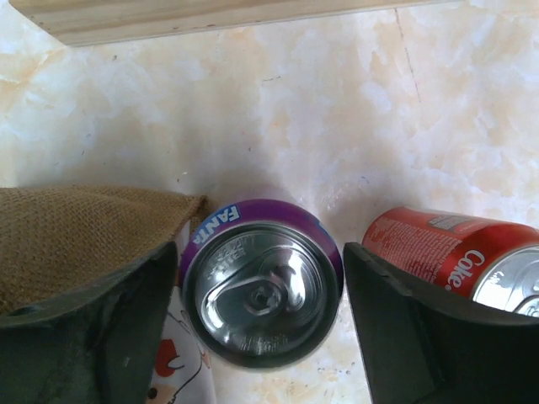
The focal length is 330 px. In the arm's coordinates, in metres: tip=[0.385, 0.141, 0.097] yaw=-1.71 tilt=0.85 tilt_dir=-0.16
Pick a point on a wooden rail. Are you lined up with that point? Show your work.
Wooden rail: at (210, 13)
Where the gripper would land if it went straight down: (261, 249)
Offset right in the image ≈ -0.031 m
Offset up in the image ≈ 0.134 m
Image right, in the arm's axes = (cos(yaw), sin(yaw)) = (cos(-1.71), sin(-1.71)) = (-0.139, -0.990)
Image up, in the arm's axes = (-sin(yaw), cos(yaw)) = (0.990, -0.139)
Move = offset right × image right + offset up × image up = -0.031 × (-0.139, -0.990) + 0.134 × (0.990, -0.139) = (0.137, 0.012) m
Goal = tip + move = (0.385, 0.141) + (0.137, 0.012) = (0.522, 0.153) m
Distance to move = √(0.137² + 0.012²) = 0.138 m
Lined up (within 0.02 m)? 0.138 ≥ 0.02, so no
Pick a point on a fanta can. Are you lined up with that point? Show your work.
Fanta can: at (261, 295)
Where the gripper would land if it went straight down: (261, 249)
Offset right in the image ≈ -0.001 m
Offset up in the image ≈ -0.010 m
Image right, in the arm's axes = (cos(yaw), sin(yaw)) = (cos(-1.71), sin(-1.71)) = (-0.139, -0.990)
Image up, in the arm's axes = (-sin(yaw), cos(yaw)) = (0.990, -0.139)
Move = offset right × image right + offset up × image up = -0.001 × (-0.139, -0.990) + (-0.010) × (0.990, -0.139) = (-0.010, 0.002) m
Goal = tip + move = (0.385, 0.141) + (-0.010, 0.002) = (0.375, 0.143) m
Distance to move = √((-0.010)² + 0.002²) = 0.010 m
Lined up (within 0.02 m)? 0.010 < 0.02, so yes
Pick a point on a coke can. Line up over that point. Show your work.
Coke can: at (438, 247)
Where the gripper would land if it went straight down: (261, 249)
Offset right in the image ≈ 0.078 m
Offset up in the image ≈ 0.002 m
Image right, in the arm's axes = (cos(yaw), sin(yaw)) = (cos(-1.71), sin(-1.71)) = (-0.139, -0.990)
Image up, in the arm's axes = (-sin(yaw), cos(yaw)) = (0.990, -0.139)
Move = offset right × image right + offset up × image up = 0.078 × (-0.139, -0.990) + 0.002 × (0.990, -0.139) = (-0.009, -0.077) m
Goal = tip + move = (0.385, 0.141) + (-0.009, -0.077) = (0.376, 0.064) m
Distance to move = √((-0.009)² + (-0.077)²) = 0.078 m
Lined up to begin with (within 0.02 m)? 0.078 ≥ 0.02, so no
